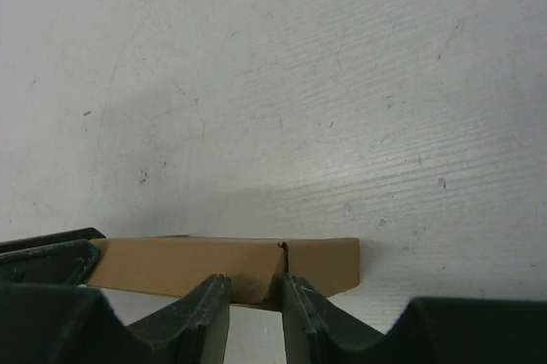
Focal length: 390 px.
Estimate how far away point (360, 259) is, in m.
0.208
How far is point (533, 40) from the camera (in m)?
0.178
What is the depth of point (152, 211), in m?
0.302
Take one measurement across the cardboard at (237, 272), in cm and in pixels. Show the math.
Actual span ~ 13.6 cm
Opposite edges: (94, 271), (359, 274)
Apparent span = sqrt((359 - 94)**2 + (274 - 271)**2) = 265 px
